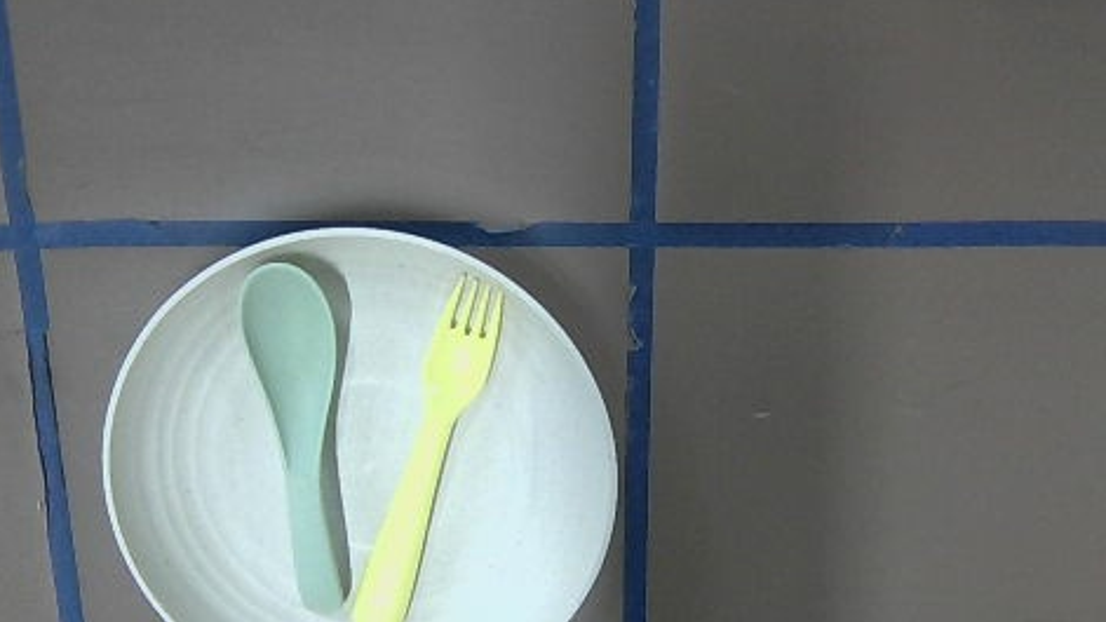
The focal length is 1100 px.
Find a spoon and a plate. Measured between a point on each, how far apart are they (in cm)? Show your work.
Spoon: at (282, 306), depth ~ 42.9 cm
Plate: at (193, 482), depth ~ 45.5 cm
Gap in the image plane ~ 8.4 cm
Depth gap = 45.5 - 42.9 = 2.6 cm
Distance = sqrt(gap in the image plane**2 + depth gap**2) = sqrt(8.4**2 + 2.6**2) = 8.8 cm
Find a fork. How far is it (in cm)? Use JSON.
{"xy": [459, 357], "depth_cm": 43.2}
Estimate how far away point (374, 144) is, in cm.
41.9
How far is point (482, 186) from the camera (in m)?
0.424
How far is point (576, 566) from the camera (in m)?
0.451
